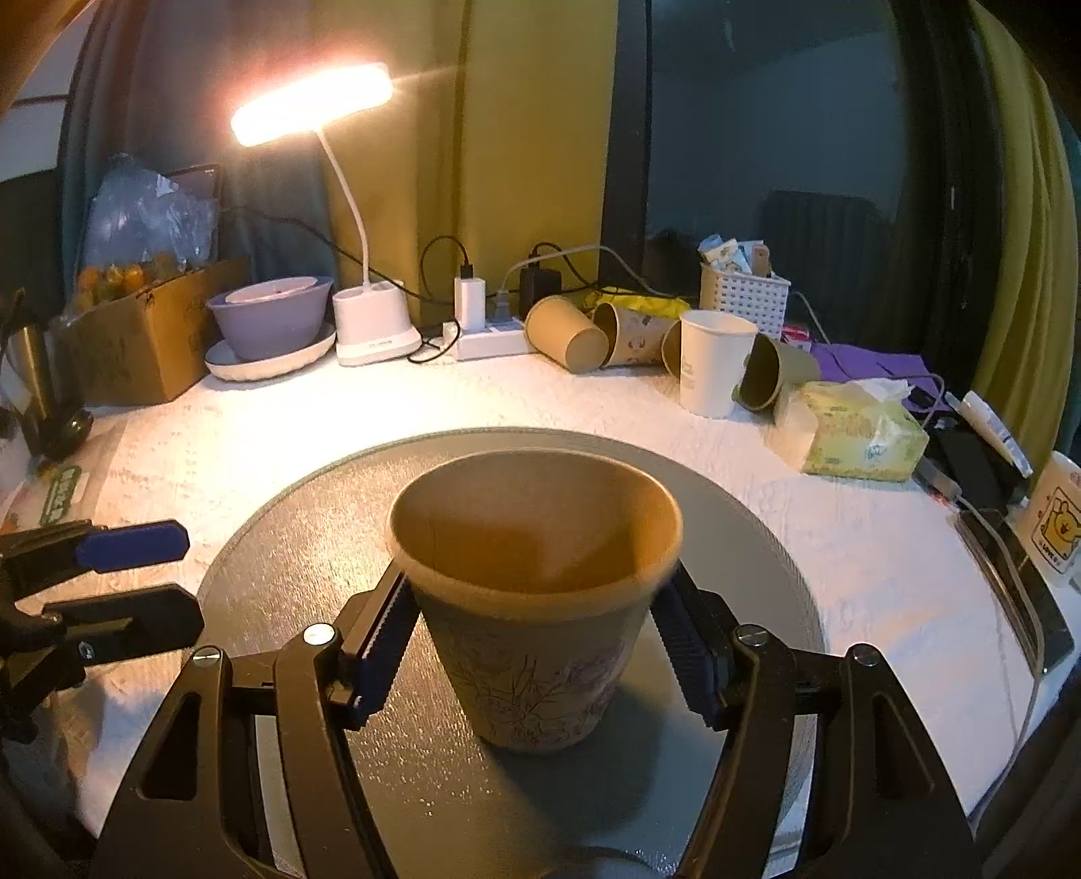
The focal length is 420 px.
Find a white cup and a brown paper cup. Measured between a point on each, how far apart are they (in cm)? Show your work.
White cup: pixel (718, 340), depth ≈ 30.6 cm
Brown paper cup: pixel (557, 328), depth ≈ 42.0 cm
Gap in the image plane ≈ 13.0 cm
Depth gap = 42.0 - 30.6 = 11.4 cm
Straight-line distance = √(gap in the image plane² + depth gap²) = √(13.0² + 11.4²) = 17.3 cm
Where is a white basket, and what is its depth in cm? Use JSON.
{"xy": [752, 297], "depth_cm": 42.2}
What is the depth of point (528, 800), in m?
0.098
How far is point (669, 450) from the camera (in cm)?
30.4
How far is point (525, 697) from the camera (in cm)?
9.0
